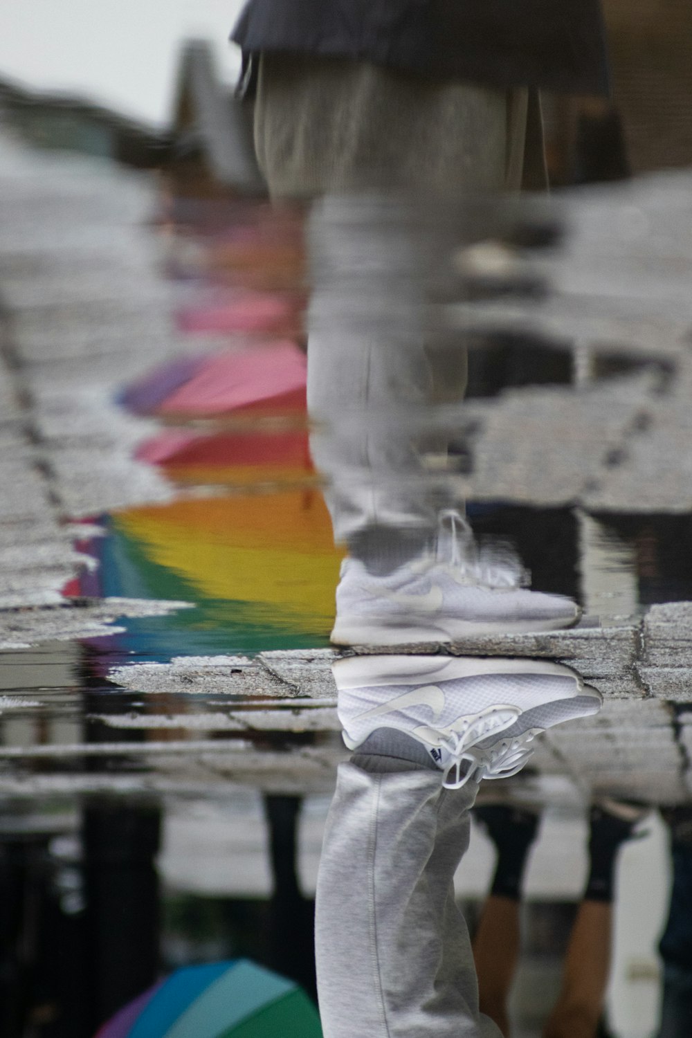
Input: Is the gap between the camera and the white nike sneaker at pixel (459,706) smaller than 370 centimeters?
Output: yep
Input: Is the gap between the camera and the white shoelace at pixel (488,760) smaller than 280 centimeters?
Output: yep
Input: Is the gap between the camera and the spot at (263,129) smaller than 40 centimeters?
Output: nope
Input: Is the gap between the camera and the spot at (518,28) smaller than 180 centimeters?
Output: yep
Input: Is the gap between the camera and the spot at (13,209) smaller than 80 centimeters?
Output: nope
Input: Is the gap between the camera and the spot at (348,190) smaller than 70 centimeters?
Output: nope
